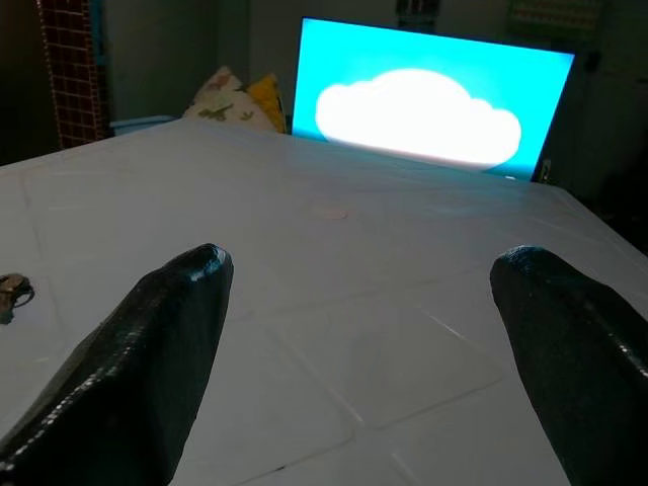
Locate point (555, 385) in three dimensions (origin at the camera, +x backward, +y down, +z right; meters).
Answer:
(-0.077, 0.028, 0.044)

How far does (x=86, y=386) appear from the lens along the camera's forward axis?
0.181 ft

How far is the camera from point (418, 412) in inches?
8.96

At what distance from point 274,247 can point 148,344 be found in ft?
1.083

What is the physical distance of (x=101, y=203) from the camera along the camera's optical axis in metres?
0.434

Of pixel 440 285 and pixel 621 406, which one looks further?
pixel 440 285

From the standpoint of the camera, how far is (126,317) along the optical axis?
65 mm

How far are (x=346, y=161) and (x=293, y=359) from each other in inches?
25.13

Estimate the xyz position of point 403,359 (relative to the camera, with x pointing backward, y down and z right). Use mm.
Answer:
(-266, 79, 52)

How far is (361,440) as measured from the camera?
208 mm

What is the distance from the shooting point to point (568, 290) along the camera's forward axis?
0.246 ft

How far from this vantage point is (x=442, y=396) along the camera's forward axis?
240 millimetres

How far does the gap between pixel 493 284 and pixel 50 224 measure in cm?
40.2

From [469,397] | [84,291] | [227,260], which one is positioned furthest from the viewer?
[84,291]

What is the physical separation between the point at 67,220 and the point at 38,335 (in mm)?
175

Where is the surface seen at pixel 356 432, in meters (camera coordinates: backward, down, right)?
(-0.212, 0.101, 0.017)

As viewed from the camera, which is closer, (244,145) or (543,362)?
(543,362)

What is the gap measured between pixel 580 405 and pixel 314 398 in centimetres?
17.8

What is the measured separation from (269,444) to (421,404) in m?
0.089

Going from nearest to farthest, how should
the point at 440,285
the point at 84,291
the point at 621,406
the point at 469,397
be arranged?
the point at 621,406 → the point at 469,397 → the point at 84,291 → the point at 440,285

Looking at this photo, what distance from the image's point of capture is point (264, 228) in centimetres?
42.8

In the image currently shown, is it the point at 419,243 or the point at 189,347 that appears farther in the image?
the point at 419,243

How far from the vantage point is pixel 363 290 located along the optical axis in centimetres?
34.0
